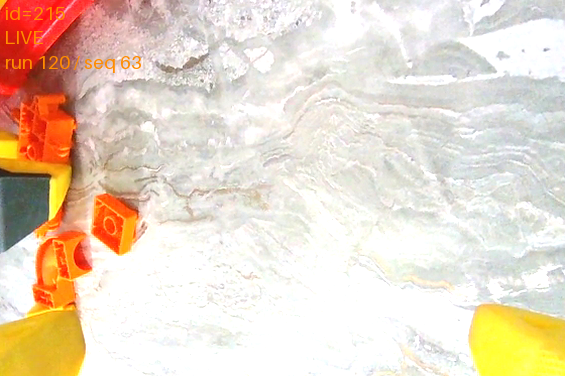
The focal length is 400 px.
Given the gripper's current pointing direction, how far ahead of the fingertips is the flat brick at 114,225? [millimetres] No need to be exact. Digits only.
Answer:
153
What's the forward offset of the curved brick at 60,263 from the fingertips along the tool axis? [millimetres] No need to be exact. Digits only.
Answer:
176
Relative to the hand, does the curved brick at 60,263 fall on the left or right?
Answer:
left
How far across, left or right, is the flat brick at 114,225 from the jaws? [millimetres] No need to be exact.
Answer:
left: 105
